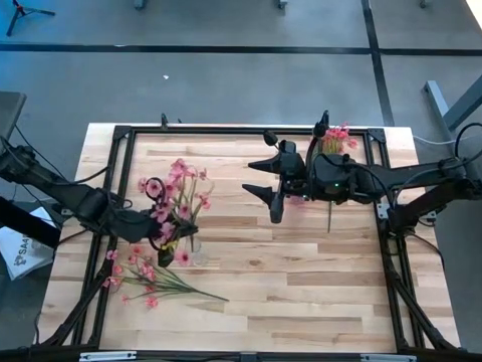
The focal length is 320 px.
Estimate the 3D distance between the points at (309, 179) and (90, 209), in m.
0.451
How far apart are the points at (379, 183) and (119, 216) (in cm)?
50.9
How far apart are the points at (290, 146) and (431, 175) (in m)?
0.285
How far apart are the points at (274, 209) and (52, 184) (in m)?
0.465
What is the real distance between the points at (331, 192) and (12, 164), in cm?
66.2
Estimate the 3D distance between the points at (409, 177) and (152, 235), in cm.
55.7
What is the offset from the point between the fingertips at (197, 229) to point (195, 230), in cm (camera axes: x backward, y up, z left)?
1.2, -0.1, 0.3
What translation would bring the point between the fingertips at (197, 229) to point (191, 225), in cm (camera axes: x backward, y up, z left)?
1.3, 1.2, 1.3
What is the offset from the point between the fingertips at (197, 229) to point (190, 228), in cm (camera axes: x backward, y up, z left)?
2.0, 0.5, 1.4
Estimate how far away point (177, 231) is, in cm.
73.6
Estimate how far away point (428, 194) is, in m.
0.797
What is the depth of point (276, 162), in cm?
69.6
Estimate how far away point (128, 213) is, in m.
0.620
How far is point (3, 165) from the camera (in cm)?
72.2
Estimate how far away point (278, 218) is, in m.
0.637
